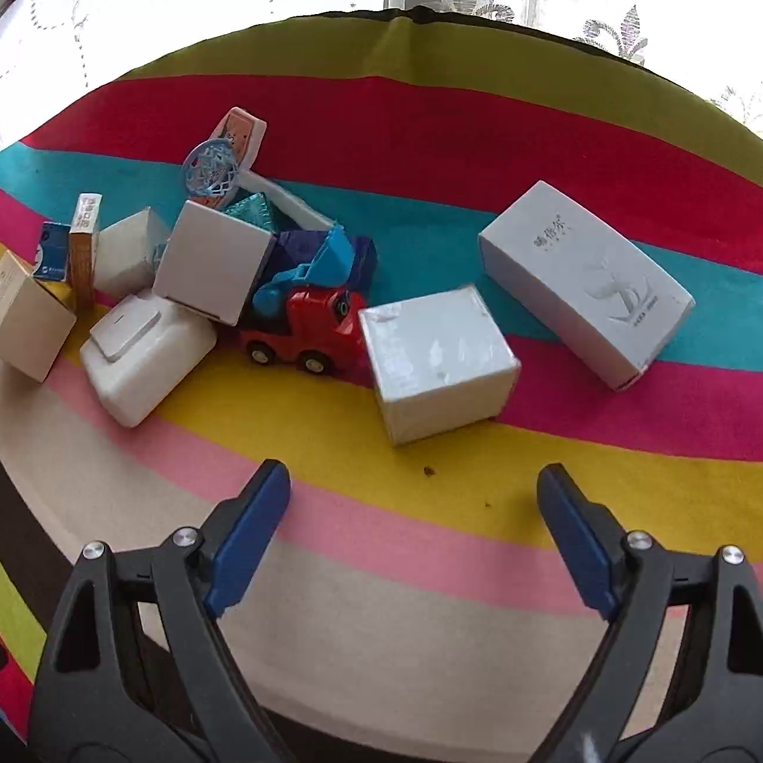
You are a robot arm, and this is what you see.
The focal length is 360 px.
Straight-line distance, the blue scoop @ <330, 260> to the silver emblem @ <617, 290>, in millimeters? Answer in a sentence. The estimated distance from the silver emblem @ <617, 290> to the blue scoop @ <330, 260> is 110mm.
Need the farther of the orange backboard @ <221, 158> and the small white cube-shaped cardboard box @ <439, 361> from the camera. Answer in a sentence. Out of the orange backboard @ <221, 158> and the small white cube-shaped cardboard box @ <439, 361>, the one further from the camera is the orange backboard.
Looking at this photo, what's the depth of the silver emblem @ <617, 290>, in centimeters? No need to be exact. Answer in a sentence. Relative to the camera, the silver emblem @ <617, 290> sits at a depth of 12cm.
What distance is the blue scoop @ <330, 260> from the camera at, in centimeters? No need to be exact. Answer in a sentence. The camera sees the blue scoop @ <330, 260> at a depth of 13cm.
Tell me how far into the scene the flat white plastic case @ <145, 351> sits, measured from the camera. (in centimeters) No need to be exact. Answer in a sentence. From where the picture was taken, the flat white plastic case @ <145, 351> is about 13cm away.
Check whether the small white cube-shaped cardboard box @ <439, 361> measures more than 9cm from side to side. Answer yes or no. No
